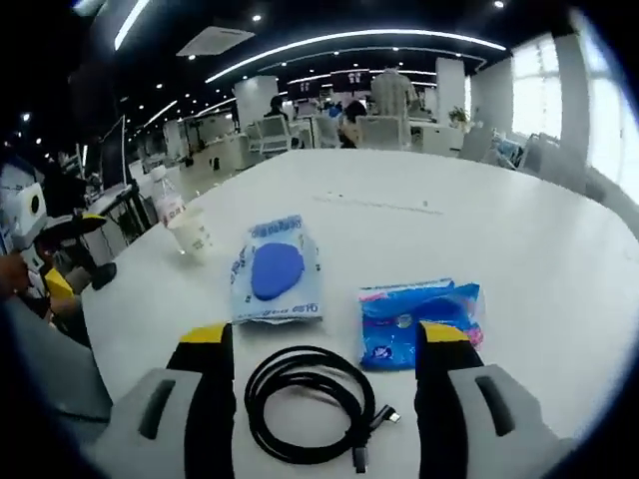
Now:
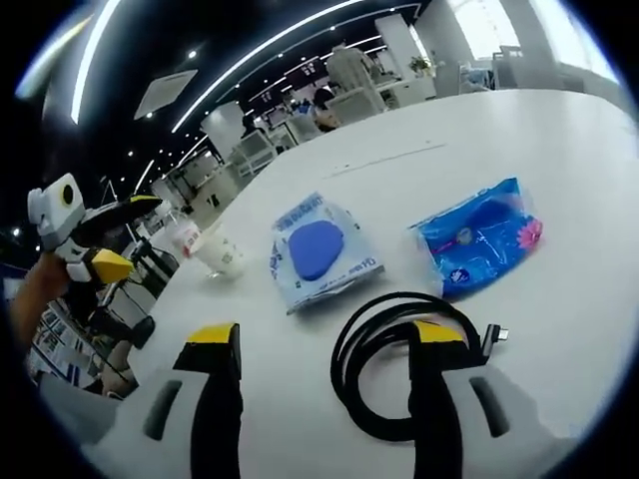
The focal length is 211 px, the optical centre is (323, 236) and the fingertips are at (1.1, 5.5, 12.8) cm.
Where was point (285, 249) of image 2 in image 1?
[250, 258]
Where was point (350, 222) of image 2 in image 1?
[314, 260]
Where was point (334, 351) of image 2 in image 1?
[254, 372]
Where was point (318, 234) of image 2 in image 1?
[283, 256]
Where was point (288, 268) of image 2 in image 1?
[245, 279]
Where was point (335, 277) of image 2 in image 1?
[279, 309]
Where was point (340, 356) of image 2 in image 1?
[258, 379]
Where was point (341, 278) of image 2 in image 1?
[283, 312]
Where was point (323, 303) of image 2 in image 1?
[263, 325]
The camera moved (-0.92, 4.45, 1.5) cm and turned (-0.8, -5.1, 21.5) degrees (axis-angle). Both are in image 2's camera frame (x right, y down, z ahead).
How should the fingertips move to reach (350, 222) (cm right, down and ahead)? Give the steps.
Match in image 1: (314, 260)
Lens distortion: small
With the camera's turn undone = (314, 260) rotated by (0.8, 5.1, -21.5) degrees = (341, 255)
Parallax in y = 255 - 222 = 33 px
Pixels from centre = 255 - 236 = 19 px
Depth = (focal length * move down - pixels from centre * move ahead) / parallax = (211 * 4.45 - 19 * 1.5) / 33 = (938.95 - 28.5) / 33 = 910.45 / 33 = 27.6 cm
Right of the camera = (x - centre x) * depth / focal length = (350 - 323) * 27.6 / 211 = 3.5 cm
Down from the camera = (y - centre y) * depth / focal length = (222 - 236) * 27.6 / 211 = -1.8 cm
Offset = (right, down, depth) - fingertips = (3.5, -1.8, 27.6) - (1.1, 5.5, 12.8) = (2.4, -7.3, 14.8) cm
Between the fingers? no
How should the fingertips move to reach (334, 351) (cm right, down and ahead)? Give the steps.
Match in image 1: (254, 372)
Lens distortion: too large to triangulate
Depth by eye: about 15.4 cm
Right of the camera: about 0.9 cm
Down from the camera: about 9.5 cm
Offset = (right, down, depth) - fingertips = (0.9, 9.5, 15.4) - (1.1, 5.5, 12.8) = (-0.2, 4.0, 2.6) cm
Between the fingers? no
